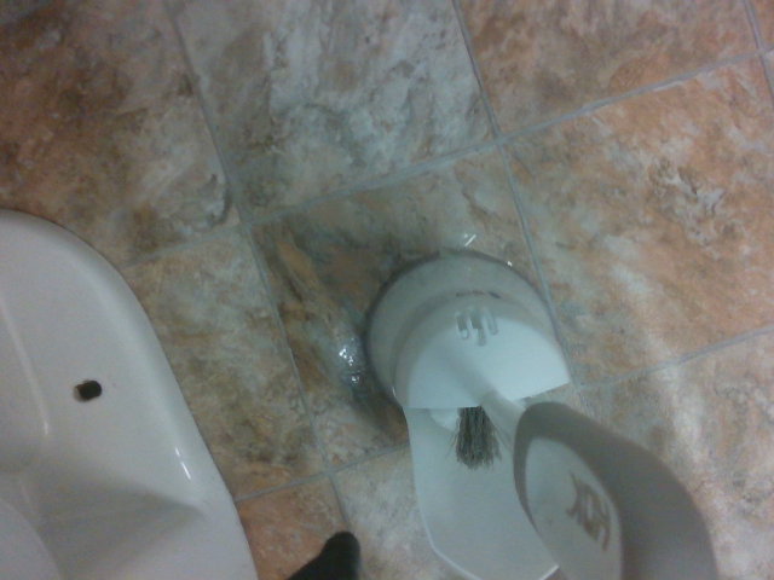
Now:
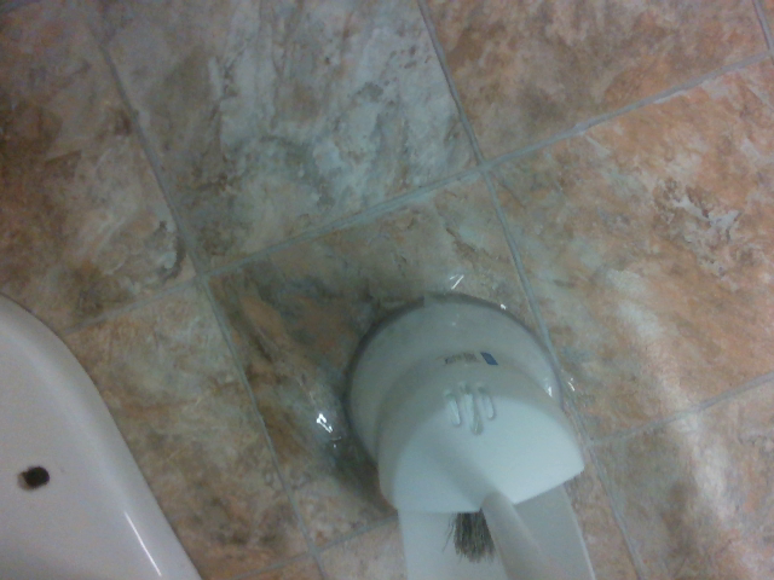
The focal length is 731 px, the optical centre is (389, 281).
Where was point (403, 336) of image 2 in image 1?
[420, 281]
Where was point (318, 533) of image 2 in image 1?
[335, 455]
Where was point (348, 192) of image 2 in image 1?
[378, 157]
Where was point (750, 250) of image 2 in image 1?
[732, 225]
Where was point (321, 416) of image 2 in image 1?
[343, 350]
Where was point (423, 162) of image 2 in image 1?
[446, 133]
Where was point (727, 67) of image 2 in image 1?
[720, 62]
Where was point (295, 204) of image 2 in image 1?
[331, 164]
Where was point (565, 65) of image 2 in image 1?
[575, 53]
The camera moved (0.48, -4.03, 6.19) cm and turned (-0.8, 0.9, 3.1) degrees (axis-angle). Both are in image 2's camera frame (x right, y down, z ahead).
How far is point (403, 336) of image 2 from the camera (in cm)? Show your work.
Match in image 1: (420, 281)
Lens distortion: small
Without the rotation = (420, 281) rotated by (0.8, -0.9, -3.1) degrees = (408, 269)
Shift in y = 269 − 336 = -67 px
Pixels from centre = 269 − 281 = -12 px
Depth = (focal length × move down − pixels from centre × move ahead) / shift = (731 × (-4.03) − (-12) × 6.19) / (-67) = (-2945.93 − (-74.28)) / (-67) = -2871.65 / (-67) = 42.9 cm
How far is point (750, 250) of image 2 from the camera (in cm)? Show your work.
Match in image 1: (732, 225)
Lens distortion: small
Without the rotation = (732, 225) rotated by (0.8, -0.9, -3.1) degrees = (715, 197)
Shift in y = 197 − 250 = -53 px
Pixels from centre = 197 − 281 = -84 px
Depth = (focal length × move down − pixels from centre × move ahead) / shift = (731 × (-4.03) − (-84) × 6.19) / (-53) = (-2945.93 − (-519.96)) / (-53) = -2425.97 / (-53) = 45.8 cm
